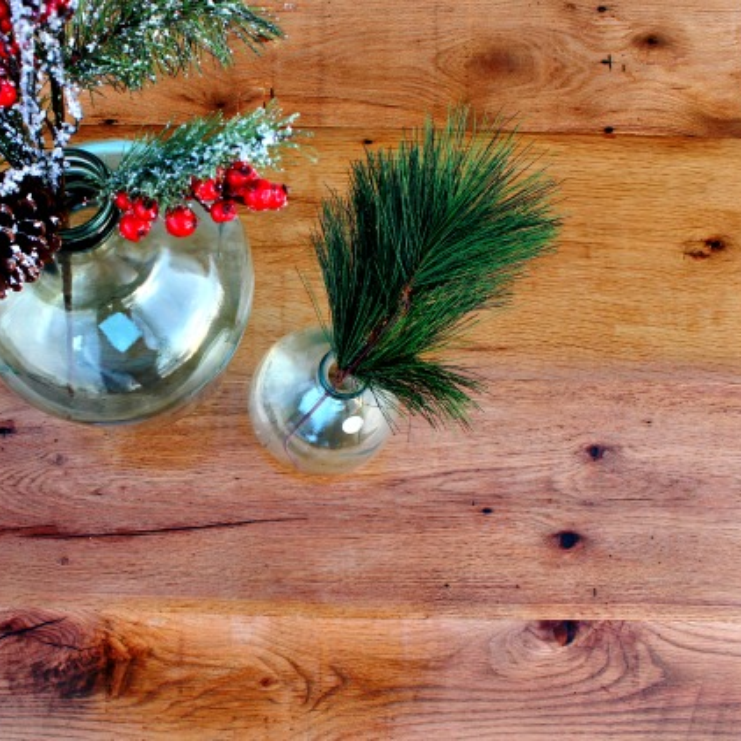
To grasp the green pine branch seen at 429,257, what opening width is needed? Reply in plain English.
0.107 m or so.

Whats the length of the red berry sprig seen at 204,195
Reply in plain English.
close to 0.084 m

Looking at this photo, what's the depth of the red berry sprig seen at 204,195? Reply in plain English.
Estimated at 0.727 m.

